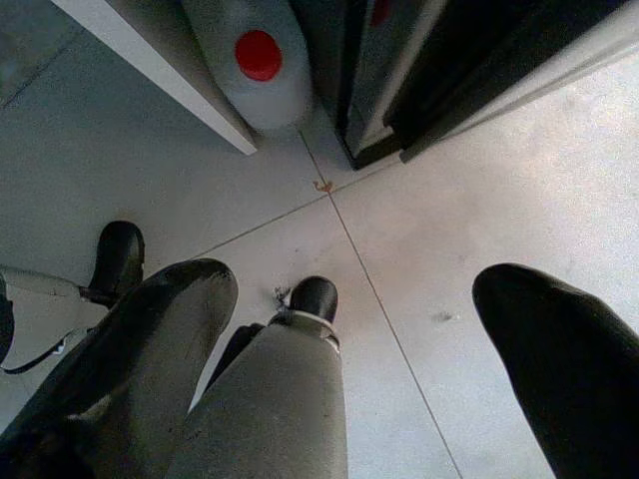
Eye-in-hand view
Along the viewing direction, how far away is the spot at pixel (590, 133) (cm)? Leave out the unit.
60.2
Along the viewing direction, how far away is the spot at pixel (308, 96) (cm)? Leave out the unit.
51.3
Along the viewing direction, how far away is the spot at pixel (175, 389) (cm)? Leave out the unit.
7.3
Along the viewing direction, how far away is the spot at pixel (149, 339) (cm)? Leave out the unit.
6.5
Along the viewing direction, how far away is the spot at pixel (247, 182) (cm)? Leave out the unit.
60.7
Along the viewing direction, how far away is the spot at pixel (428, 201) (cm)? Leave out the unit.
60.4
